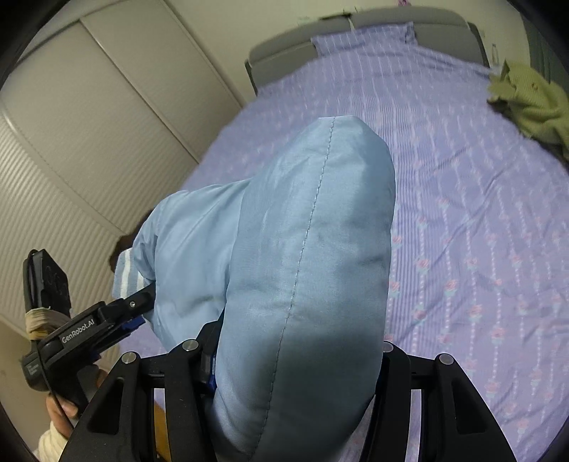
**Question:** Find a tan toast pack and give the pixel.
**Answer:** not in the image

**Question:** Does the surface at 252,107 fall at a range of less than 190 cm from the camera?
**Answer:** yep

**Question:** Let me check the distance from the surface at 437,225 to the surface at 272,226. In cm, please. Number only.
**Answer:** 36.4

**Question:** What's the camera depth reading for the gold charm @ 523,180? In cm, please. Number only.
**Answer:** not in frame

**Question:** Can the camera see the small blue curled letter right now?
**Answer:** nope

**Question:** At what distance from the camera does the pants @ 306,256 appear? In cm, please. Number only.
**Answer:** 6.9

